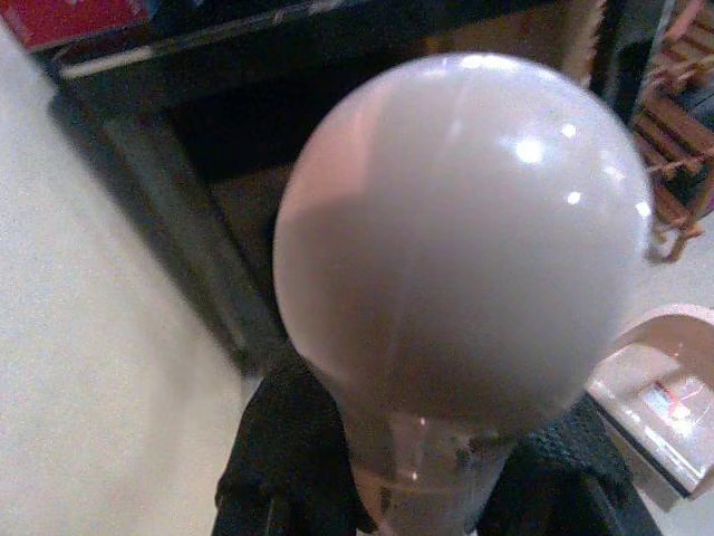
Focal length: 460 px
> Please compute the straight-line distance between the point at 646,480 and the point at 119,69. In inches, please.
Around 36.8 inches
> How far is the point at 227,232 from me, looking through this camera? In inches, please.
Around 28.0 inches
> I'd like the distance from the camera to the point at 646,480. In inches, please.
Around 28.6 inches
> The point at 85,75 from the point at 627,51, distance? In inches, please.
Around 26.2 inches
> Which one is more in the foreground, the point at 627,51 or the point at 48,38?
The point at 48,38
